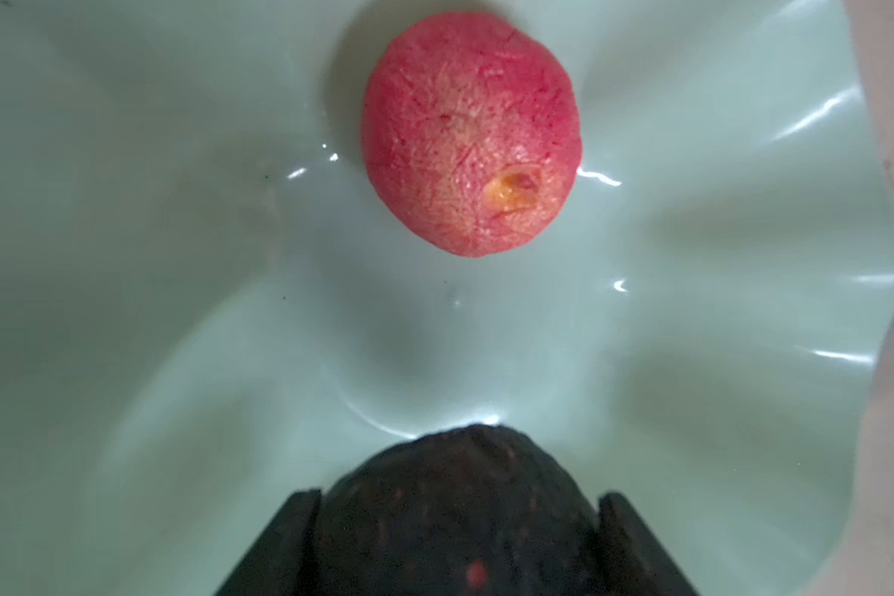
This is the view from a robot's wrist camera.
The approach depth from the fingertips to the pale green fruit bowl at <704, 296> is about 8.5 centimetres.
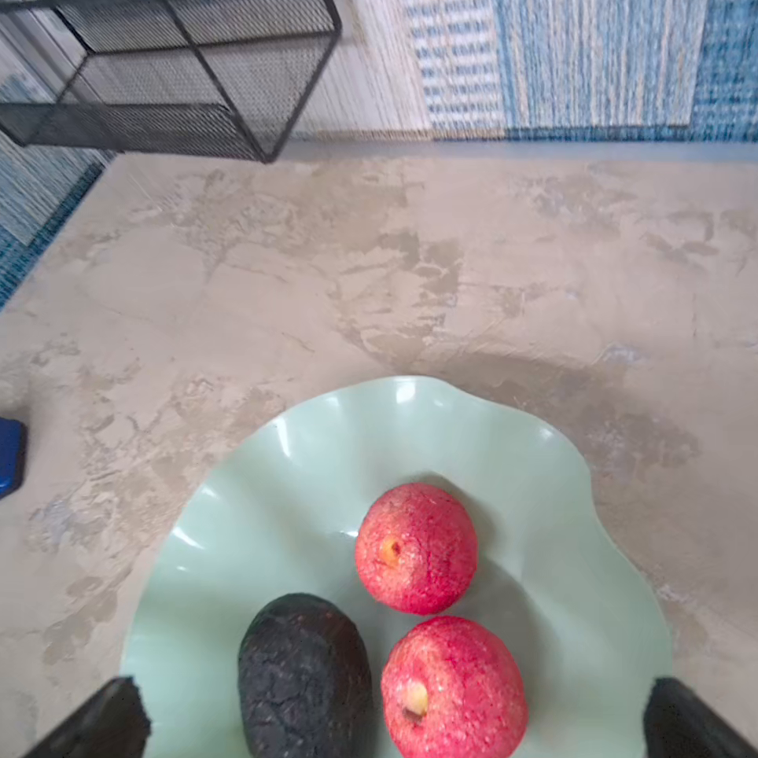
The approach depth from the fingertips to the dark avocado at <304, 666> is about 9.0 centimetres.
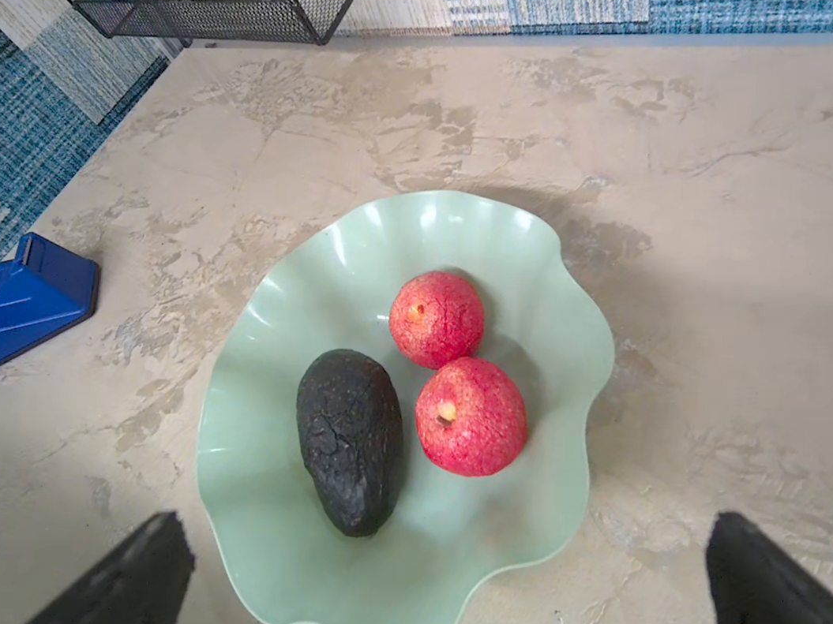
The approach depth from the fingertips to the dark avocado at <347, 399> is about 15.7 centimetres.
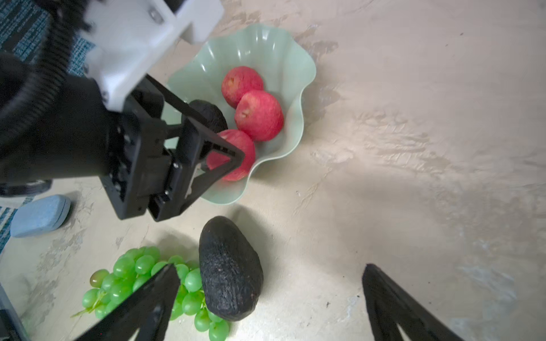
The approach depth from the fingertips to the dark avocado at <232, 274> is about 4.8 centimetres.
